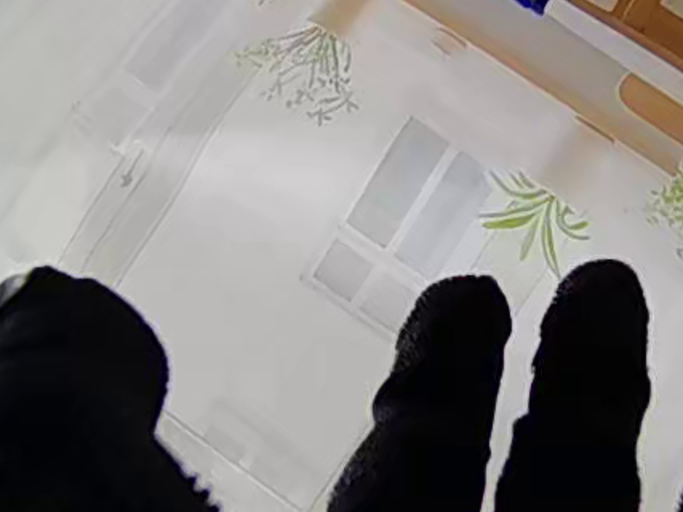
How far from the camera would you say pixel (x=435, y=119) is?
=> Estimated at 63.4 cm.
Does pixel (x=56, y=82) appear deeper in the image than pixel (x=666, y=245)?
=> yes
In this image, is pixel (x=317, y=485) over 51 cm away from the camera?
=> yes
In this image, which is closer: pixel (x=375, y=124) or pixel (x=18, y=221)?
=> Pixel (x=375, y=124), I think.
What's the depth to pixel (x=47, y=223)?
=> Looks like 74.3 cm.
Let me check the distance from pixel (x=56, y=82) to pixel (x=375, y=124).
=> Roughly 27.1 cm.
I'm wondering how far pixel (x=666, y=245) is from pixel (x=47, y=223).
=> That's roughly 47.9 cm.
